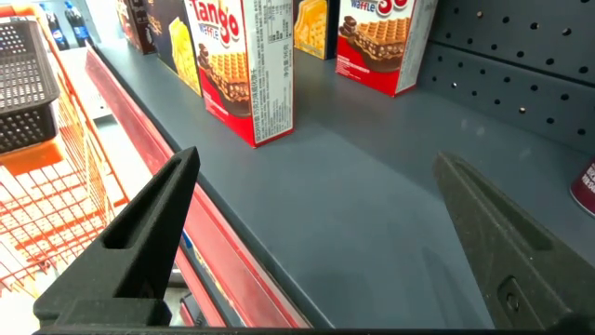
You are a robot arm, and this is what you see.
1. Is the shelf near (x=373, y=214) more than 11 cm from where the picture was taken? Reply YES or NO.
YES
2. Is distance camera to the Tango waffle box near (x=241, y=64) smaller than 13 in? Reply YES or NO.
YES
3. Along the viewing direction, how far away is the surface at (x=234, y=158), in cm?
26.5 cm
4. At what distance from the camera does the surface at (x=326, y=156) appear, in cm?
26.8 cm
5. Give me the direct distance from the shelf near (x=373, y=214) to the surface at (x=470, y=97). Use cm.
20.1 cm
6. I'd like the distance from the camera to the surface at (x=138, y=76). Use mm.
398 mm
